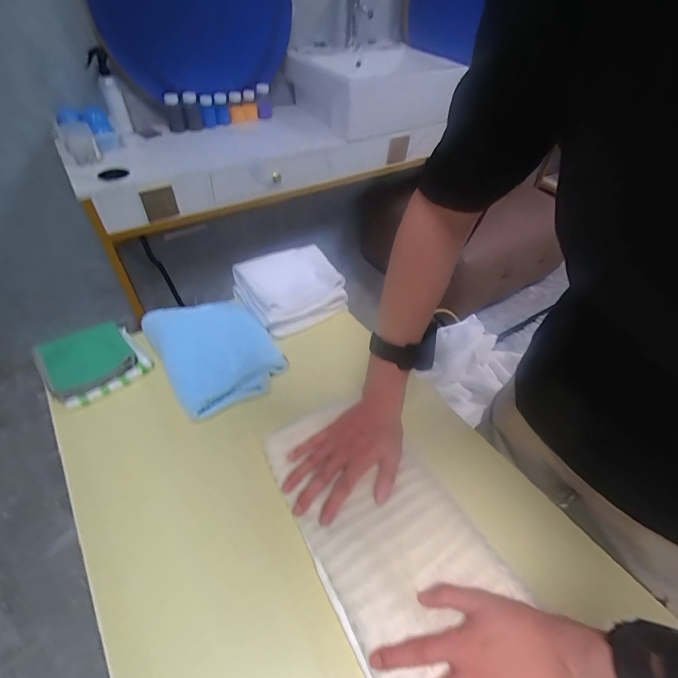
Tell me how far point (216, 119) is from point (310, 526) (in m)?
1.349

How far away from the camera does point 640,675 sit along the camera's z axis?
0.865 ft

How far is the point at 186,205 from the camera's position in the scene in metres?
1.097

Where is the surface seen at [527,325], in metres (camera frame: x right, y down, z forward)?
(0.891, -0.064, 1.802)

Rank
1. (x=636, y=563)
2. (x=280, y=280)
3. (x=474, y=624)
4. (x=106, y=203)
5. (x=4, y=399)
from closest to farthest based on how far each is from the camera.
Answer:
(x=474, y=624) < (x=636, y=563) < (x=280, y=280) < (x=106, y=203) < (x=4, y=399)

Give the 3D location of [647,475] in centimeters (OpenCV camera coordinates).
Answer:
(34.1, 15.0, 42.2)

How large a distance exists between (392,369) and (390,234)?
185.5 centimetres

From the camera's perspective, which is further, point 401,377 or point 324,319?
point 324,319

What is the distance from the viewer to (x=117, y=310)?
5.402 ft

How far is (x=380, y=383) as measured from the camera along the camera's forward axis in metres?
0.483

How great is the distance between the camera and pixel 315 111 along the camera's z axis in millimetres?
1282

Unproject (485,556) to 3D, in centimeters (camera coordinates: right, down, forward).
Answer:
(15.1, 22.3, 39.2)

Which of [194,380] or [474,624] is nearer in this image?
[474,624]

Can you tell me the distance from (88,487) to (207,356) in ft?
0.804

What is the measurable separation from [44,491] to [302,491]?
48.23 inches

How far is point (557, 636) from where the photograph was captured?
31.3 centimetres

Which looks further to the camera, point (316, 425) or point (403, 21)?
point (403, 21)

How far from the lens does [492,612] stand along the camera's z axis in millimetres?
349

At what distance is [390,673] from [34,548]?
4.173ft

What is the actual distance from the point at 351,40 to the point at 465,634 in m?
1.713

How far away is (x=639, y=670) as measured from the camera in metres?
0.266

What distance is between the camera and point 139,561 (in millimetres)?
554

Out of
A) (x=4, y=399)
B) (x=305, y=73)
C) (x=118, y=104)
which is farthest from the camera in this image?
(x=4, y=399)
